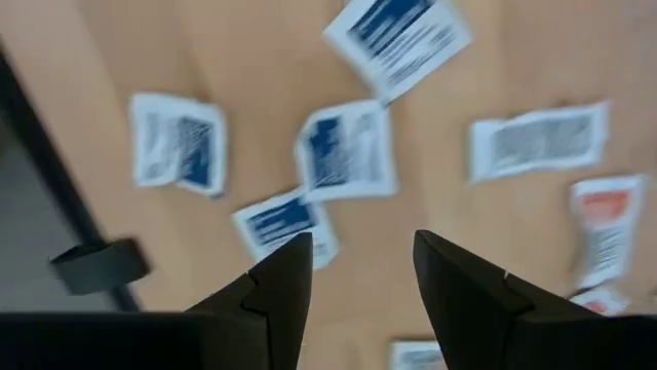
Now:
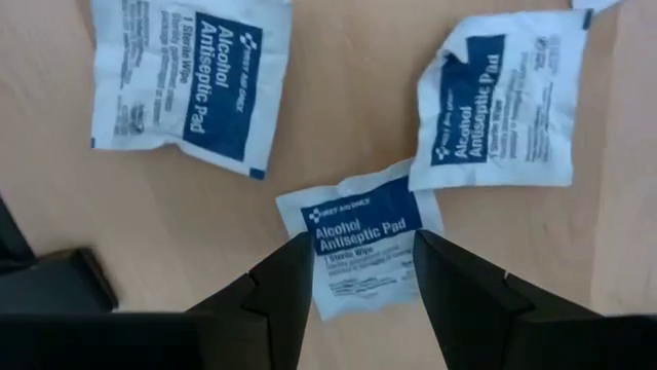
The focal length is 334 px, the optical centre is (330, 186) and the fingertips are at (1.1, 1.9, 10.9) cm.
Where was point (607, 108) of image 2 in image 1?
[412, 149]
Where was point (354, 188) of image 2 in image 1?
[276, 202]
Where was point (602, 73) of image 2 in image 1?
[403, 130]
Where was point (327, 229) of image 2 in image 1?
[266, 228]
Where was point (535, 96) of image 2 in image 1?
[365, 146]
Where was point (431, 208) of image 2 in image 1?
[321, 212]
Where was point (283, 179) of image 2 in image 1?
[235, 199]
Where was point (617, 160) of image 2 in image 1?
[426, 178]
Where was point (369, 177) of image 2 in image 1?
[282, 196]
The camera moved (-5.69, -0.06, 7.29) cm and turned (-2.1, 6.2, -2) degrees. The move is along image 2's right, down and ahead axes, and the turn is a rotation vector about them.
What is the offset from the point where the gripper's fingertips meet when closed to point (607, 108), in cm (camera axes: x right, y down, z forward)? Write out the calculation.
Match in image 1: (412, 149)
Lens distortion: small
With the camera's turn undone = (412, 149) rotated by (2.1, -6.2, 2) degrees = (376, 140)
Shift in x = 376 − 607 = -231 px
Pixels from centre = 376 − 330 = 46 px
Depth = (focal length × move right − pixels from centre × move ahead) ÷ shift = (334 × (-5.69) − 46 × 7.29) ÷ (-231) = (-1900.46 − 335.34) ÷ (-231) = -2235.8 ÷ (-231) = 9.7 cm
Right of the camera = (x − centre x) × depth ÷ focal length = (607 − 330) × 9.7 ÷ 334 = 8.0 cm
Down from the camera = (y − centre y) × depth ÷ focal length = (108 − 186) × 9.7 ÷ 334 = -2.3 cm
From the fingertips = (right, down, depth) − fingertips = (8.0, -2.3, 9.7) − (1.1, 1.9, 10.9) = (6.9, -4.2, -1.2) cm
Between the fingers? no
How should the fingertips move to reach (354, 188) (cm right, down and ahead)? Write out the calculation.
Match in image 1: (276, 202)
Lens distortion: small
With the camera's turn undone = (276, 202) rotated by (2.1, -6.2, 2) degrees = (238, 187)
Shift in x = 238 − 354 = -116 px
Pixels from centre = 238 − 330 = -92 px
Depth = (focal length × move right − pixels from centre × move ahead) ÷ shift = (334 × (-5.69) − (-92) × 7.29) ÷ (-116) = (-1900.46 − (-670.68)) ÷ (-116) = -1229.78 ÷ (-116) = 10.6 cm
Right of the camera = (x − centre x) × depth ÷ focal length = (354 − 330) × 10.6 ÷ 334 = 0.8 cm
Down from the camera = (y − centre y) × depth ÷ focal length = (188 − 186) × 10.6 ÷ 334 = 0.1 cm
From the fingertips = (right, down, depth) − fingertips = (0.8, 0.1, 10.6) − (1.1, 1.9, 10.9) = (-0.3, -1.8, -0.3) cm
Between the fingers? maybe
